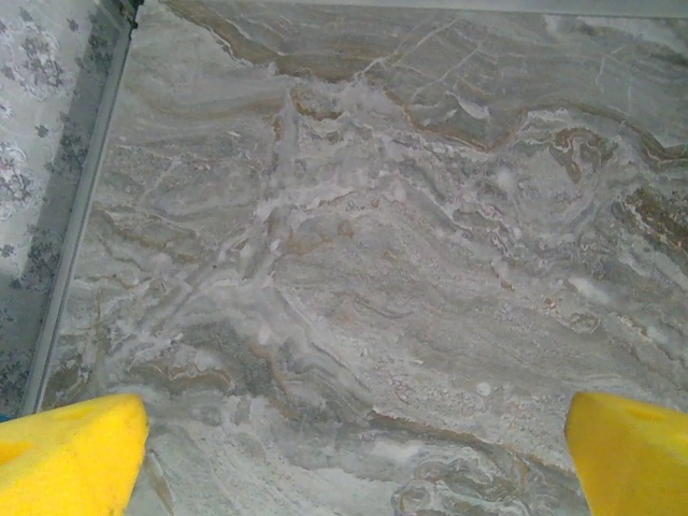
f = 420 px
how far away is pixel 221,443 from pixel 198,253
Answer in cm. 15.7
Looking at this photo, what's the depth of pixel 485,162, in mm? 359
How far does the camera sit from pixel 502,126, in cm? 36.4
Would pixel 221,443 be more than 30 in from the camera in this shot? No
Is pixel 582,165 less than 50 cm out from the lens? Yes
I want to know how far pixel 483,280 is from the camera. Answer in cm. 33.8
